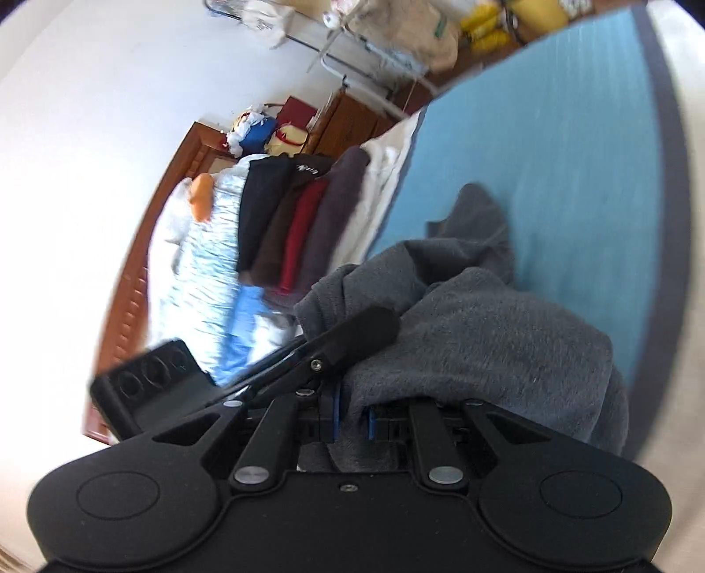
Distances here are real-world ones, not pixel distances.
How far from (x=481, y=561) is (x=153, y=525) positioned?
52 millimetres

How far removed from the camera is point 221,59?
52.12 inches

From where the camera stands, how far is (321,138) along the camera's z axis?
120.8 cm

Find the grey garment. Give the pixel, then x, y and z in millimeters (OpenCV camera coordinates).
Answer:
[476,318], at (47, 3, 114)

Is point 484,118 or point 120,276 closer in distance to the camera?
point 484,118

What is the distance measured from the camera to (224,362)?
83.9 centimetres

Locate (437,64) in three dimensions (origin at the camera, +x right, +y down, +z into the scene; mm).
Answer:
(434, -1188, 1236)

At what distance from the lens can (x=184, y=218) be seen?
1023mm

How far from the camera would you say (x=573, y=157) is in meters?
0.219

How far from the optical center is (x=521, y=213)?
10.60 inches

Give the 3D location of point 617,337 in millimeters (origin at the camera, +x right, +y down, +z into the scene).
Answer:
(174, 19, 161)

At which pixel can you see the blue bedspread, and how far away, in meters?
[551,124], 0.247 meters

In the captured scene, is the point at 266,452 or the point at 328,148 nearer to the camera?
the point at 266,452

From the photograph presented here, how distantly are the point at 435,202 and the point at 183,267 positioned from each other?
788 millimetres

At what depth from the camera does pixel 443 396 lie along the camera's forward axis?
0.096 meters

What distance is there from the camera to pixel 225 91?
135.6 centimetres

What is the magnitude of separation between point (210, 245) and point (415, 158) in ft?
1.911

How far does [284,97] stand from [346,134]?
55.8 cm
